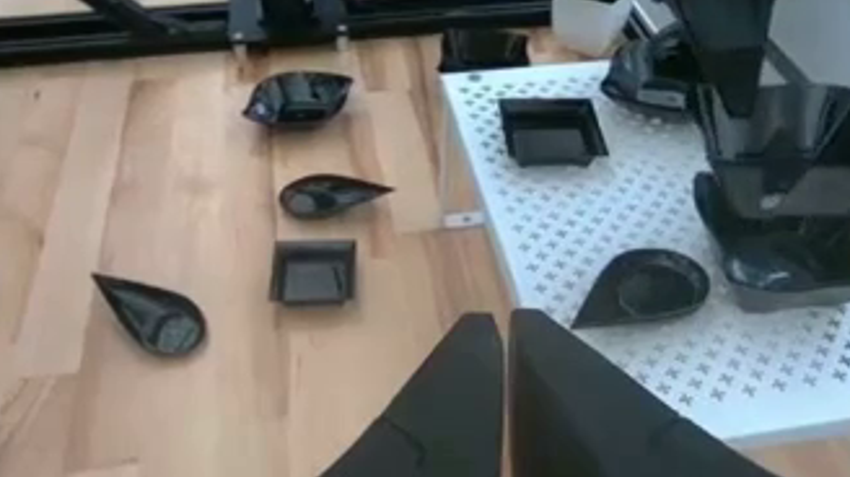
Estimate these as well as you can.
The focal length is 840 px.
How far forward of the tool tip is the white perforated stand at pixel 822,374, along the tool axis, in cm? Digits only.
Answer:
25.6
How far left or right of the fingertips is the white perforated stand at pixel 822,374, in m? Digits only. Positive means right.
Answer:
+0.181
